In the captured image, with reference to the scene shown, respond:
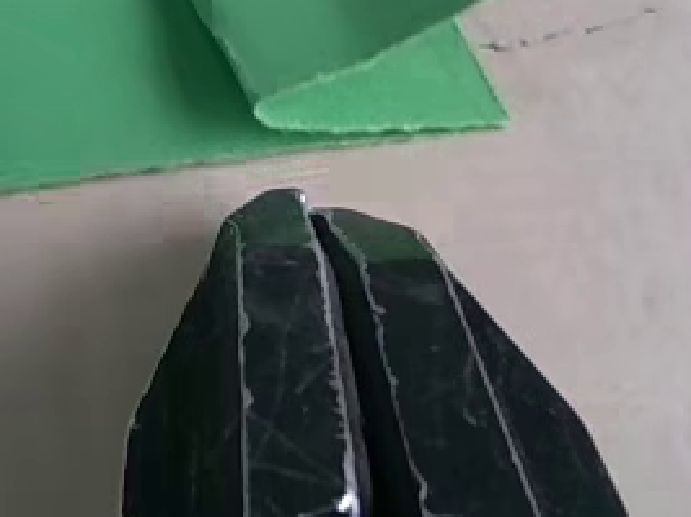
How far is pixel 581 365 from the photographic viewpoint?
4.51 inches

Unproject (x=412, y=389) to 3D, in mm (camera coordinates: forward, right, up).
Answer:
(67, 4, -8)

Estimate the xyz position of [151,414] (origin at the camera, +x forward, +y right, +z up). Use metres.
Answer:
(0.070, -0.013, -0.011)

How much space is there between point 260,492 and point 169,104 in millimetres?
69

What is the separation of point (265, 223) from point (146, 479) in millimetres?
24

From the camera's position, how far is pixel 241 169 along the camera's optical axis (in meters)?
0.12

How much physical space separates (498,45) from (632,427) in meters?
0.05

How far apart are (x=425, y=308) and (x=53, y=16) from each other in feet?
0.24

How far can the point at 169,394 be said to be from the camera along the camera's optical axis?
7.0cm

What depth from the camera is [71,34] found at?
121 millimetres

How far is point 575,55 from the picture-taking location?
5.51 inches

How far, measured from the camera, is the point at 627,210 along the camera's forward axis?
12.8 centimetres

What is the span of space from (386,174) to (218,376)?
57 millimetres

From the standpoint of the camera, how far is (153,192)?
113 mm

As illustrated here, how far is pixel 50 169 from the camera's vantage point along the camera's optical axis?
0.362 ft

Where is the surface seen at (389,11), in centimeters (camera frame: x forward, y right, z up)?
(12.9, 0.6, 3.2)

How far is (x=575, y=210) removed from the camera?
0.13m
